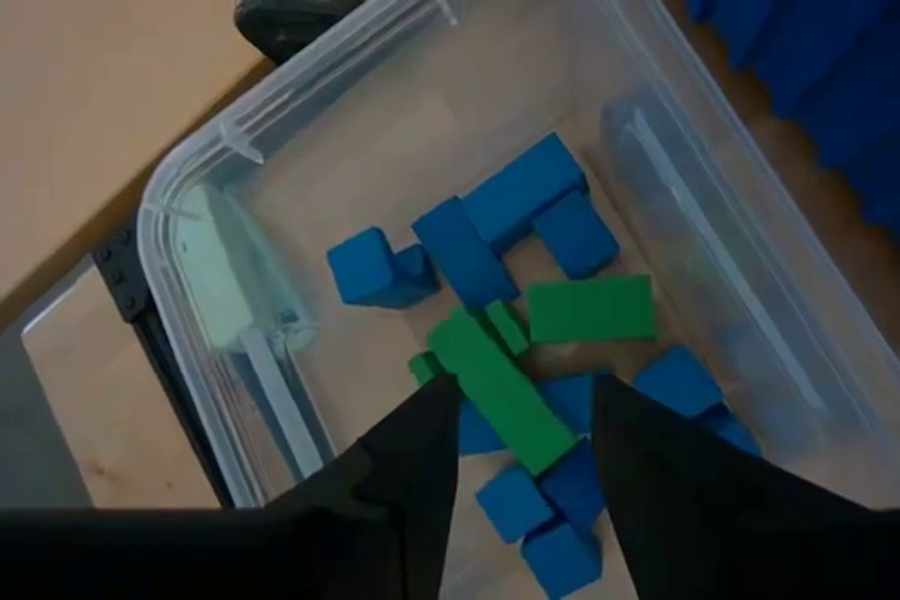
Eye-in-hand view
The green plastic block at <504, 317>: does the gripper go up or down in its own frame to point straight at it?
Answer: Down.
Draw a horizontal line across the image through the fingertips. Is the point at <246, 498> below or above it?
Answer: Below.
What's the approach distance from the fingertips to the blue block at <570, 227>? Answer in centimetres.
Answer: Approximately 16.8 centimetres.
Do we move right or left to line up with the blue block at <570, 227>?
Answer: Right.
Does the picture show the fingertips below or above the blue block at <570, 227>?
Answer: Below.
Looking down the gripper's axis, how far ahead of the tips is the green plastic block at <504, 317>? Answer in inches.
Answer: Approximately 6.3 inches.
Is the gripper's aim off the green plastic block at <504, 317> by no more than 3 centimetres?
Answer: No.
